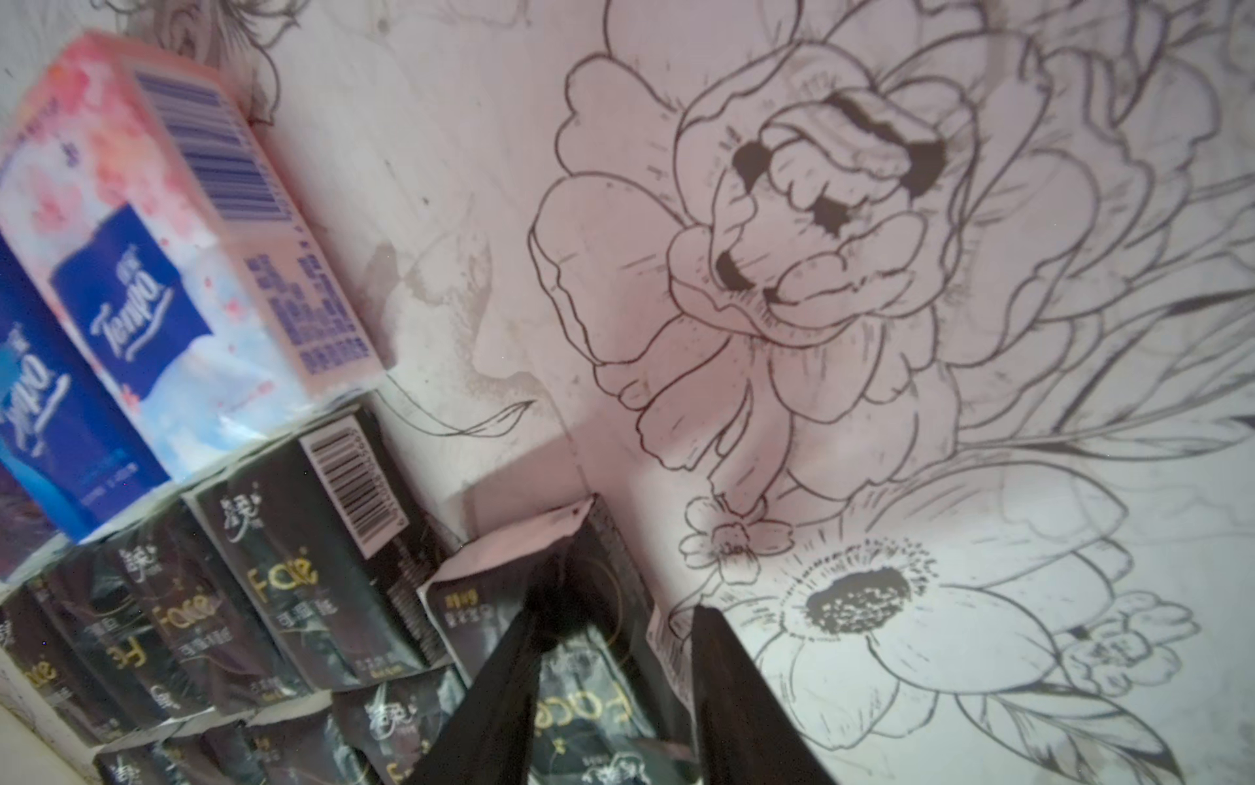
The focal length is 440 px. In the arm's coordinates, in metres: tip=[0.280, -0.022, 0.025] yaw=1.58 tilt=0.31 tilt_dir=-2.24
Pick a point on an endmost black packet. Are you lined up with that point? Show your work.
Endmost black packet: at (583, 706)
Spot straight below the gripper: (620, 636)
Error right in the image ≈ -0.007 m
Error up in the image ≈ -0.013 m
Image right, in the arm's axes = (cos(yaw), sin(yaw)) = (cos(1.58), sin(1.58)) = (-0.009, 1.000)
Image up, in the arm's axes = (-sin(yaw), cos(yaw)) = (-1.000, -0.009)
Move = error right × image right + error up × image up = -0.007 × (-0.009, 1.000) + (-0.013) × (-1.000, -0.009) = (0.013, -0.007) m
Target = tip + move = (0.280, -0.022) + (0.013, -0.007) = (0.293, -0.029) m
Length of the move = √(0.013² + (-0.007)²) = 0.015 m
Lined up (within 0.02 m)? 0.015 < 0.02, so yes
